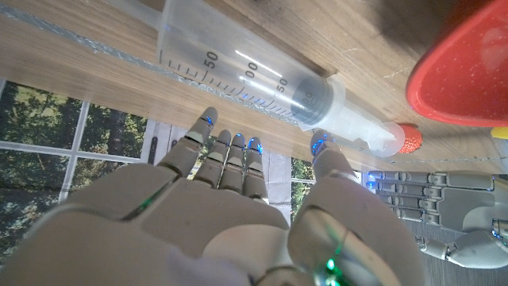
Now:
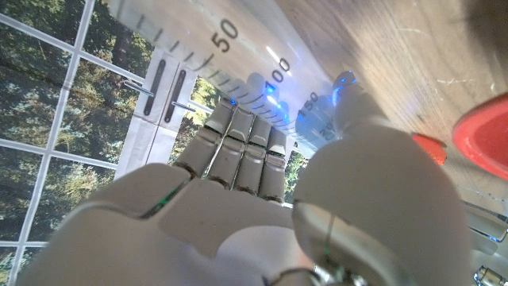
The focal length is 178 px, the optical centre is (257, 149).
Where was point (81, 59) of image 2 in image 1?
[78, 158]
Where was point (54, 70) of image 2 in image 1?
[52, 176]
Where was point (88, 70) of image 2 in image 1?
[86, 166]
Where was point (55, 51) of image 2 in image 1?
[53, 159]
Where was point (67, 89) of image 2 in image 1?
[66, 190]
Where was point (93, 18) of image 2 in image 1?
[88, 121]
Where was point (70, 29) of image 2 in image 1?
[67, 136]
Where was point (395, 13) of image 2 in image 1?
[335, 43]
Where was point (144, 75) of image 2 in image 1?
[139, 156]
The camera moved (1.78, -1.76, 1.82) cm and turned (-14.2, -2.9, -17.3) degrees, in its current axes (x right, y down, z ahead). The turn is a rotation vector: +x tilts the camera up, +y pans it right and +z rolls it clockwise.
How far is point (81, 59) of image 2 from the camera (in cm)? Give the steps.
In image 1: (78, 158)
Lens distortion: small, but non-square pixels can throw off triangulation
Depth ≈ 35.2 cm
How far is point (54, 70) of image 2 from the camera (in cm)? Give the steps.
In image 1: (52, 176)
Lens distortion: small, but non-square pixels can throw off triangulation
Depth ≈ 33.8 cm
